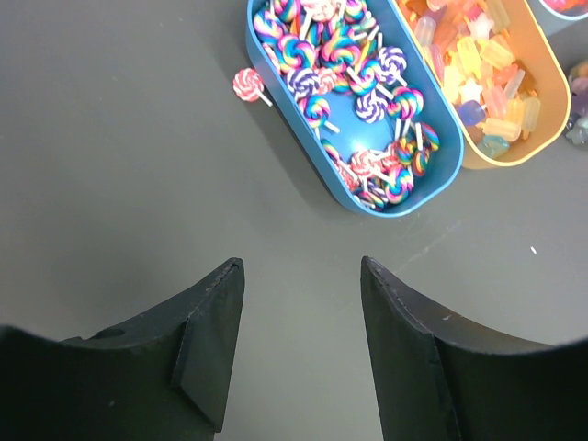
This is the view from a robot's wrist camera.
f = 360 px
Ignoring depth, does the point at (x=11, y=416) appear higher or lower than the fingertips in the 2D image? Lower
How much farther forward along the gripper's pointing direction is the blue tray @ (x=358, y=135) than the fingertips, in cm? 15.6 cm
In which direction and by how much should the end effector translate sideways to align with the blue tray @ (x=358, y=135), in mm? Right: 46 mm
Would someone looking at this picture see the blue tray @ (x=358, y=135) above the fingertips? Yes
